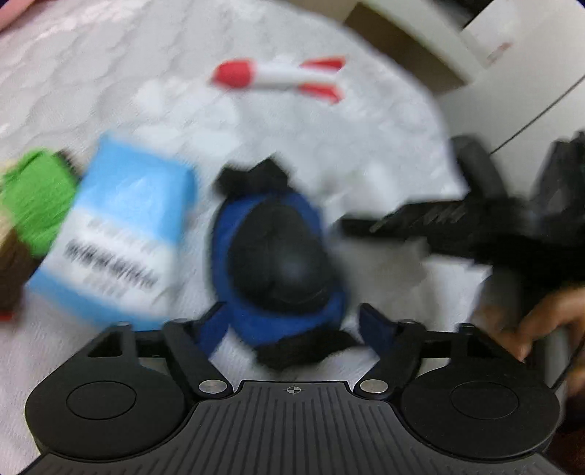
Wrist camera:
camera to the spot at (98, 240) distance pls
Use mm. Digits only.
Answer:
104
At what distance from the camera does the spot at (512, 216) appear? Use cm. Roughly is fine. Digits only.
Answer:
10
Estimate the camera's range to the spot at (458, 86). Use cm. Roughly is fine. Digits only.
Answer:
114
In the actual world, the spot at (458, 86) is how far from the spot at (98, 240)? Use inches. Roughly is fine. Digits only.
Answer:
66
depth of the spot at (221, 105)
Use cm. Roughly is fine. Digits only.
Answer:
24
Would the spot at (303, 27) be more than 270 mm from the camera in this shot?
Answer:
Yes
